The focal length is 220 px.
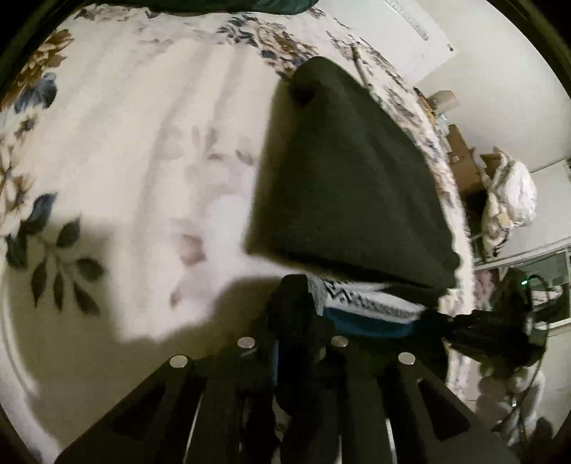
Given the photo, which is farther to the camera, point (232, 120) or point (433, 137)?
point (433, 137)

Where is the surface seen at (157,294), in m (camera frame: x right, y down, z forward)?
(-0.067, 0.027, 0.097)

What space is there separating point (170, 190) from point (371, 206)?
13.5cm

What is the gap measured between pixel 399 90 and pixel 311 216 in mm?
808

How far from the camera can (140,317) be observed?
0.291ft

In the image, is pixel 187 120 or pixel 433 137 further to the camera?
pixel 433 137

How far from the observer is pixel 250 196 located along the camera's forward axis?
0.14 m

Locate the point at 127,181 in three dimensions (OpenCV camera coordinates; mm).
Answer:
(-92, -35, 98)

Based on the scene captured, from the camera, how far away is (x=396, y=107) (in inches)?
16.91

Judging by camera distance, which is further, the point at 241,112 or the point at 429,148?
the point at 429,148

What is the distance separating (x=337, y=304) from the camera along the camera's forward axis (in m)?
0.14

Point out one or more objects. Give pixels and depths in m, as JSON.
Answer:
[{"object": "dark garment", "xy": [350, 186], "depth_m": 0.144}, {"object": "floral bedspread", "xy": [136, 150], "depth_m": 0.103}]

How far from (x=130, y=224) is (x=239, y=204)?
0.227 feet

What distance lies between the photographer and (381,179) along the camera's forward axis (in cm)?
16.4

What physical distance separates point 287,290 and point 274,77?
0.729 feet

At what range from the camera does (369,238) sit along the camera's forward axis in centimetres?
14.3

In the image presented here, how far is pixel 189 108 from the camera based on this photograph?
0.13m

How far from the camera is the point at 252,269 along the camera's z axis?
131 mm
